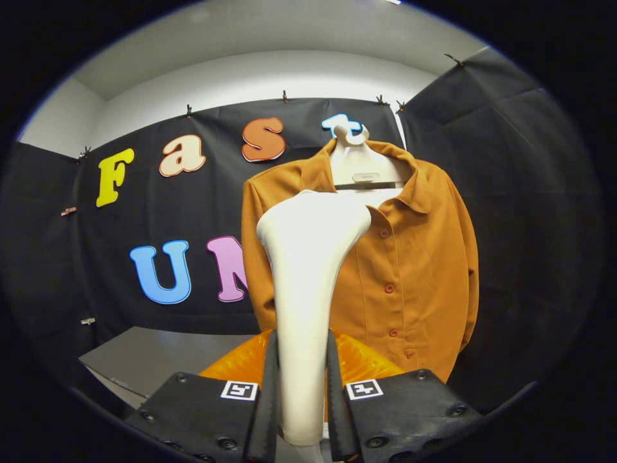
Query: What distance is there between the shirt located at (x=401, y=257) and pixel (x=467, y=250)?
Result: 17.5 centimeters
Query: Distance from camera to pixel (x=229, y=109) minus distance to pixel (x=318, y=341): what is it?
Result: 75.7 centimeters
Query: Tell me if the shirt located at (x=401, y=257) is beyond 67 centimeters from the camera.
Result: no
Query: How far into the scene is pixel (x=392, y=119), counting from the camera?
Result: 109.6 centimeters
Query: distance from camera to pixel (x=373, y=238)?
Result: 31.2 centimeters
Query: Pick the nearer of pixel (x=416, y=140) and pixel (x=467, y=250).
Result: pixel (x=467, y=250)
Query: Say how far pixel (x=416, y=140) is from pixel (x=318, y=341).
Result: 136.8 centimeters
